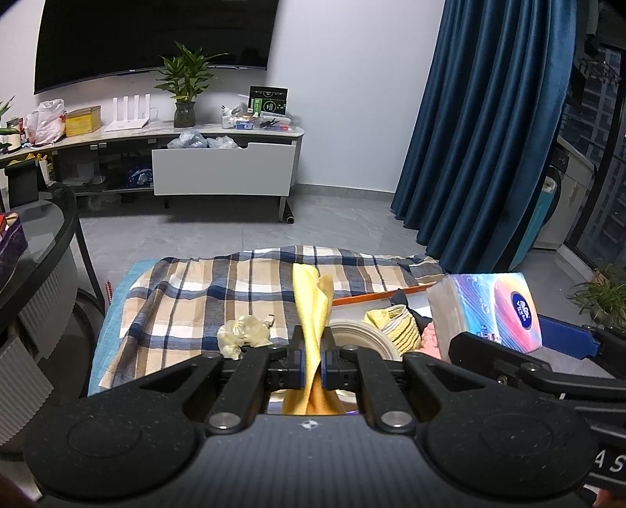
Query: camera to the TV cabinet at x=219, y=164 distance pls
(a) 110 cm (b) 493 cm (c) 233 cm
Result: a
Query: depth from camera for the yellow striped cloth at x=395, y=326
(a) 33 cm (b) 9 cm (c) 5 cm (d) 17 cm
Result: a
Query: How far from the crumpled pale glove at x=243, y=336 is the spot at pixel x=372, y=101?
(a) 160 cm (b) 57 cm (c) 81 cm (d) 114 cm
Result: a
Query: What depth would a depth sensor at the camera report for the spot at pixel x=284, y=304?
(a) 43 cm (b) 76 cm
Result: a
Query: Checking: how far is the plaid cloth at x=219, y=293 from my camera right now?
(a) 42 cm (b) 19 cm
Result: a
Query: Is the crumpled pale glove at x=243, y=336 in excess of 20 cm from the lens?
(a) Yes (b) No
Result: a
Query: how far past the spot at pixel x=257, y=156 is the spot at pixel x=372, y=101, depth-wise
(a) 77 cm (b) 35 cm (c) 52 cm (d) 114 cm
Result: b
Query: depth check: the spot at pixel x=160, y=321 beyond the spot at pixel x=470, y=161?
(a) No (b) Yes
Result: a
